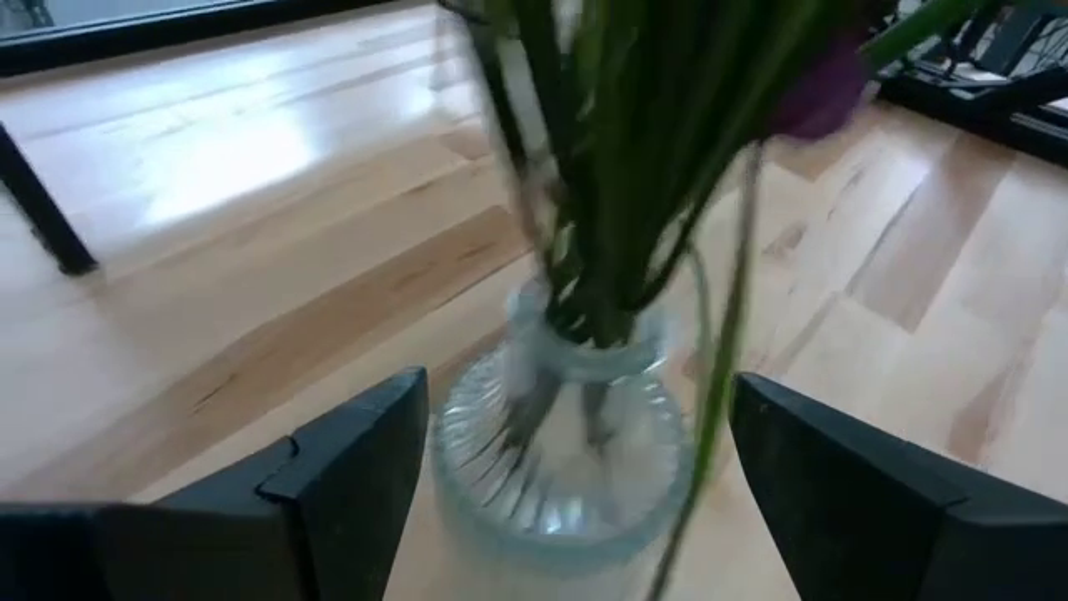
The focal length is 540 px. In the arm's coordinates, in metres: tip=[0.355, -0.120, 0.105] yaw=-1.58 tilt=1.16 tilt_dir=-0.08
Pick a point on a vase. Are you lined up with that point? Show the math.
Vase: pixel (569, 520)
Going straight down, the gripper lands at: (587, 398)
Offset right in the picture ≈ 0.000 m
Offset up in the picture ≈ -0.017 m
Picture right, in the arm's axes = (cos(yaw), sin(yaw)) = (cos(-1.58), sin(-1.58)) = (-0.009, -1.000)
Picture up, in the arm's axes = (-sin(yaw), cos(yaw)) = (1.000, -0.009)
Move = offset right × picture right + offset up × picture up = 0.000 × (-0.009, -1.000) + (-0.017) × (1.000, -0.009) = (-0.017, 0.000) m
New position = tip + move = (0.355, -0.120) + (-0.017, 0.000) = (0.338, -0.120) m
Distance to move = √((-0.017)² + 0.000²) = 0.017 m
Lined up (within 0.02 m)? 0.017 < 0.02, so yes
